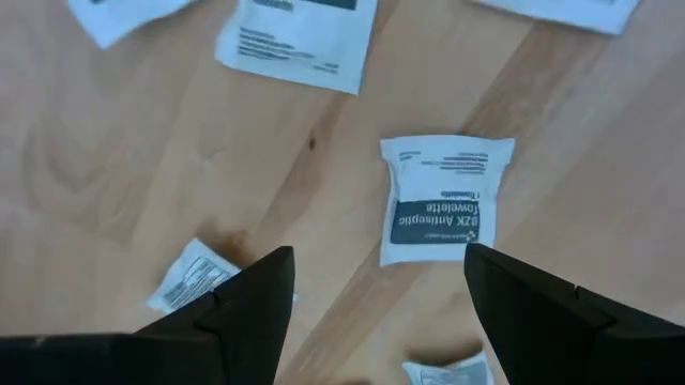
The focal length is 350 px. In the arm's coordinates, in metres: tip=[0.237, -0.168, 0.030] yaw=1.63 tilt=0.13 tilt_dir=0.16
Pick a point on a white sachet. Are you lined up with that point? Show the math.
White sachet: pixel (445, 167)
Spot straight below the gripper: (369, 205)
Gap right in the image ≈ 0.027 m
Gap up in the image ≈ 0.017 m
Image right, in the arm's axes = (cos(yaw), sin(yaw)) = (cos(1.63), sin(1.63)) = (-0.059, 0.998)
Image up, in the arm's axes = (-sin(yaw), cos(yaw)) = (-0.998, -0.059)
Move = gap right * image right + gap up * image up = 0.027 * (-0.059, 0.998) + 0.017 * (-0.998, -0.059) = (-0.019, 0.026) m
Goal = tip + move = (0.237, -0.168) + (-0.019, 0.026) = (0.218, -0.142) m
Length of the move = sqrt((-0.019)^2 + 0.026^2) = 0.032 m
Lined up (within 0.02 m)? 0.032 >= 0.02, so no
